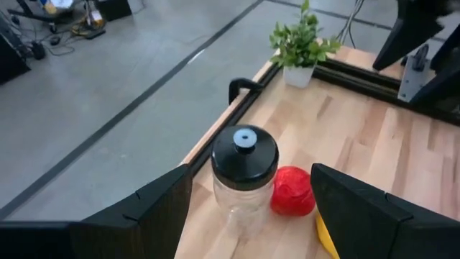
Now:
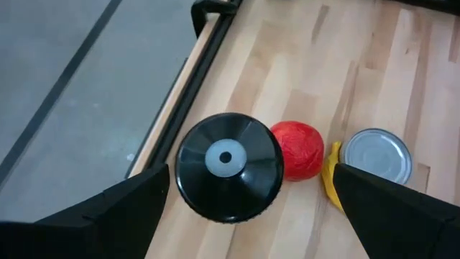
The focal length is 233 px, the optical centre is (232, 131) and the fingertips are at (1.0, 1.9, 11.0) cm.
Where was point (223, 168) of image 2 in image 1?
[242, 141]
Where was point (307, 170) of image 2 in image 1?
[301, 203]
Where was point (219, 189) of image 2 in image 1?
[237, 161]
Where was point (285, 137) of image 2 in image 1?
[286, 175]
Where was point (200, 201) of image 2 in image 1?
[224, 163]
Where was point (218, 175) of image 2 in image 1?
[238, 144]
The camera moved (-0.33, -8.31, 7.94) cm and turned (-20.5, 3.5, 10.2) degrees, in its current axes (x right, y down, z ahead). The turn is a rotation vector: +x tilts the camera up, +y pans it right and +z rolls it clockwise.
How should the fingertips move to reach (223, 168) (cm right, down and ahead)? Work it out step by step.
In image 1: (242, 141)
Lens distortion: small
Corrected for the turn = (242, 141) rotated by (20.5, -3.5, -10.2) degrees = (222, 55)
Shift in y = 55 - 168 = -113 px
Pixels from centre = 55 - 131 = -76 px
Depth = (focal length * move down - pixels from centre * move ahead) / shift = (233 * (-8.31) - (-76) * 7.94) / (-113) = (-1936.23 - (-603.44)) / (-113) = -1332.79 / (-113) = 11.8 cm
Right of the camera = (x - centre x) * depth / focal length = (223 - 232) * 11.8 / 233 = -0.5 cm
Down from the camera = (y - centre y) * depth / focal length = (168 - 131) * 11.8 / 233 = 1.9 cm
From the fingertips = (right, down, depth) - fingertips = (-0.5, 1.9, 11.8) - (1.0, 1.9, 11.0) = (-1.5, 0.0, 0.8) cm
Between the fingers? maybe
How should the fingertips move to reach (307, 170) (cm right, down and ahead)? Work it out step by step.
In image 1: (301, 203)
Lens distortion: small
Corrected for the turn = (301, 203) rotated by (20.5, -3.5, -10.2) degrees = (287, 106)
Shift in y = 106 - 170 = -64 px
Pixels from centre = 106 - 131 = -25 px
Depth = (focal length * move down - pixels from centre * move ahead) / shift = (233 * (-8.31) - (-25) * 7.94) / (-64) = (-1936.23 - (-198.5)) / (-64) = -1737.73 / (-64) = 27.2 cm
Right of the camera = (x - centre x) * depth / focal length = (307 - 232) * 27.2 / 233 = 8.8 cm
Down from the camera = (y - centre y) * depth / focal length = (170 - 131) * 27.2 / 233 = 4.6 cm
From the fingertips = (right, down, depth) - fingertips = (8.8, 4.6, 27.2) - (1.0, 1.9, 11.0) = (7.8, 2.7, 16.2) cm
Between the fingers? no
